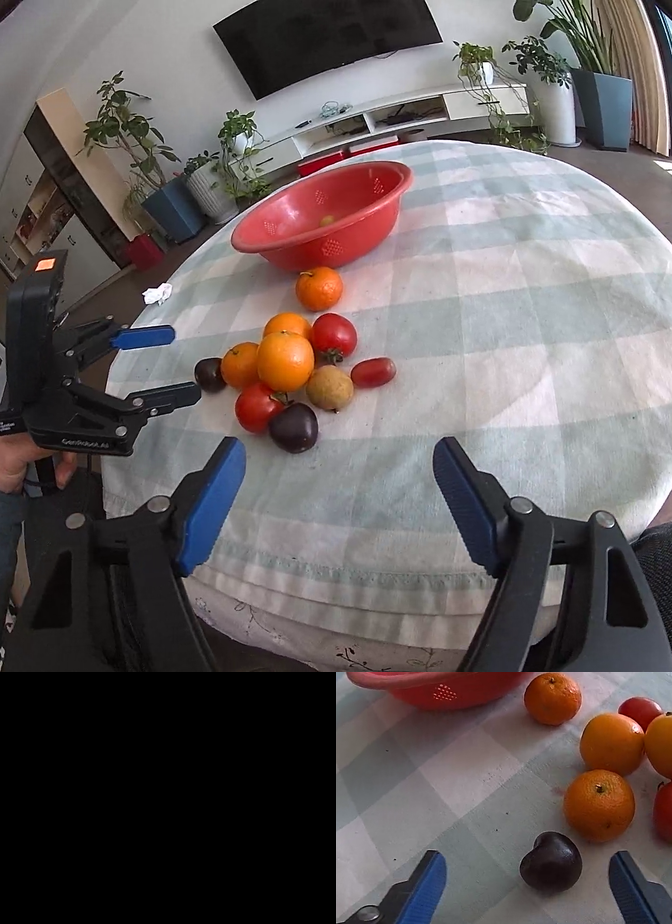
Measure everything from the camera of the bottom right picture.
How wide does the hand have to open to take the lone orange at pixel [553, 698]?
4.0cm.
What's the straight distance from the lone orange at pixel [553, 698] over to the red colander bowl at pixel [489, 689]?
4.3cm.
